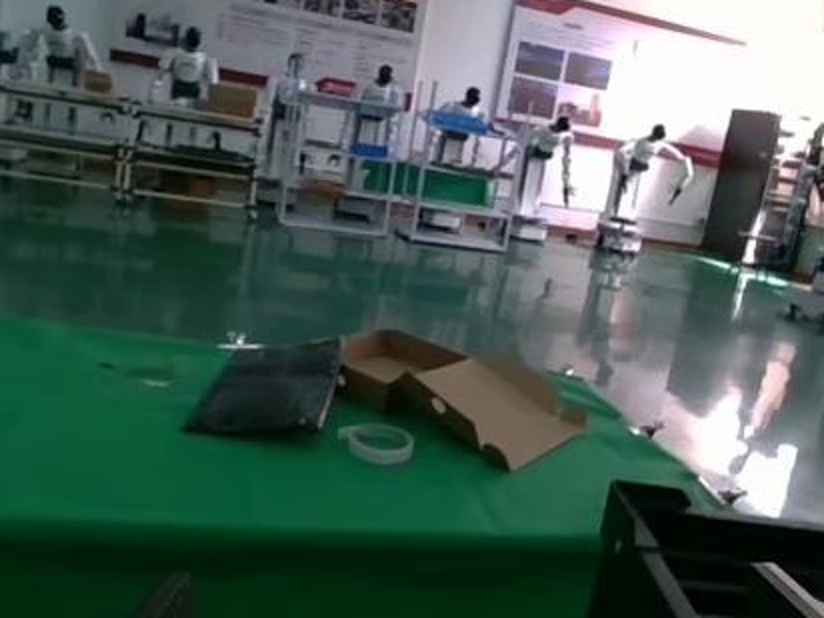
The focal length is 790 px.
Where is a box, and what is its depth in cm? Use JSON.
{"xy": [231, 101], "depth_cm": 699.8}
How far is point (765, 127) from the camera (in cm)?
818.8
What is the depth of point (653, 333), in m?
5.223
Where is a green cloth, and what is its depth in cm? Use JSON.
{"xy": [3, 505], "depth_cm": 74.9}
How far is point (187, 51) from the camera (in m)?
7.345
